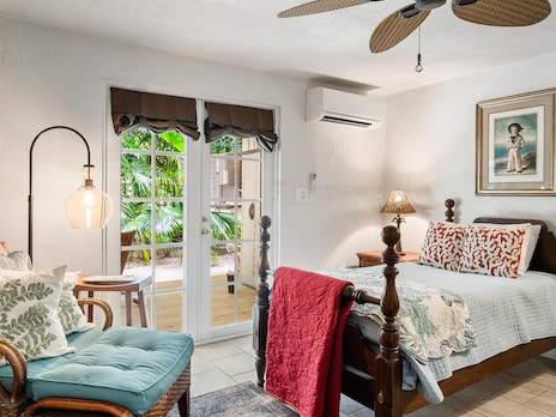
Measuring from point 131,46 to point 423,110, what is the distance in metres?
2.74

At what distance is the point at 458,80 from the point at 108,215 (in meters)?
3.21

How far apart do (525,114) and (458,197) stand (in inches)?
34.4

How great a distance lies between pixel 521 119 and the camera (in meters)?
3.55

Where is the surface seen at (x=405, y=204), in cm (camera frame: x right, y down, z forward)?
(120, -4, 415)

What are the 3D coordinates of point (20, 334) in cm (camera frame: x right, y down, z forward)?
(-113, 56, 192)

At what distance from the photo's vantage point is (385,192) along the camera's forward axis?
470 centimetres

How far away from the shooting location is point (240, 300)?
153 inches

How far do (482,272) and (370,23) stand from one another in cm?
188

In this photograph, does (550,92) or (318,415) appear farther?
(550,92)

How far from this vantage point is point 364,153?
455cm

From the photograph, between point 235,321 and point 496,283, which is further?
point 235,321

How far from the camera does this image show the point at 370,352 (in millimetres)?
2095

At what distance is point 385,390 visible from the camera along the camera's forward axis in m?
1.96

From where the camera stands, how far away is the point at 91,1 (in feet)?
8.15

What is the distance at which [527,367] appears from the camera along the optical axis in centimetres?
326

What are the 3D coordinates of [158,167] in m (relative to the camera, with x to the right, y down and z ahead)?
(-0.94, -0.33, 3.44)

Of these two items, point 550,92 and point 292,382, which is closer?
point 292,382

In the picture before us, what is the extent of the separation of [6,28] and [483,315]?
339cm

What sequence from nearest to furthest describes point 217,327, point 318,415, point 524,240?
point 318,415, point 524,240, point 217,327

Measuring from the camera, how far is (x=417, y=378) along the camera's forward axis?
2.01 metres

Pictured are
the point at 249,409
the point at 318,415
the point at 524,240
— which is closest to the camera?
the point at 318,415

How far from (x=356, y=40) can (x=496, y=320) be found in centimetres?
202
